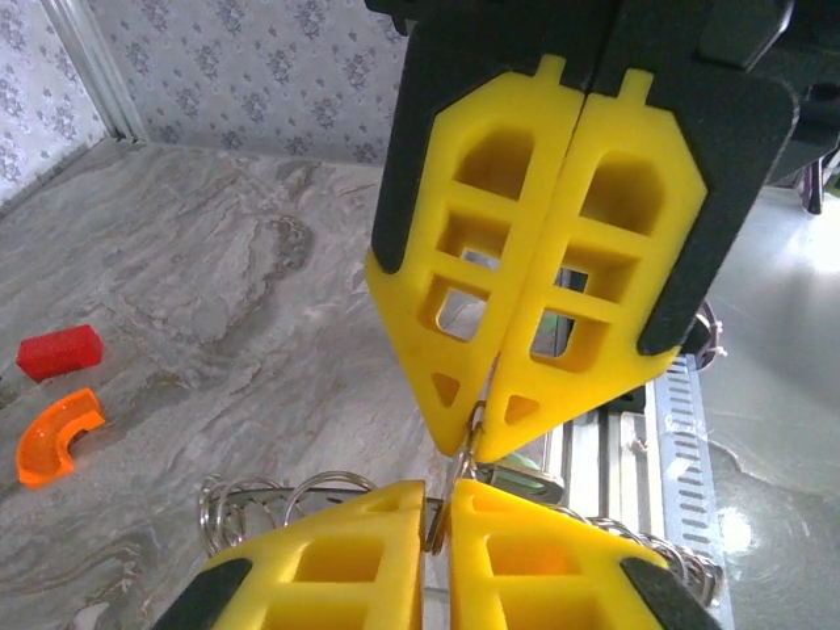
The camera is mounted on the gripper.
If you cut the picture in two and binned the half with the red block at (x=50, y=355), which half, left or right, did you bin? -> Left.
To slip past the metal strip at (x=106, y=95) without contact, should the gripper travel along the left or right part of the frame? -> Right.
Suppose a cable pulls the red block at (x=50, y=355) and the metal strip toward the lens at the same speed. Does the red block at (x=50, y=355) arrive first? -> Yes.
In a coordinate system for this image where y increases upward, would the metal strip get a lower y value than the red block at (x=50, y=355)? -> No.
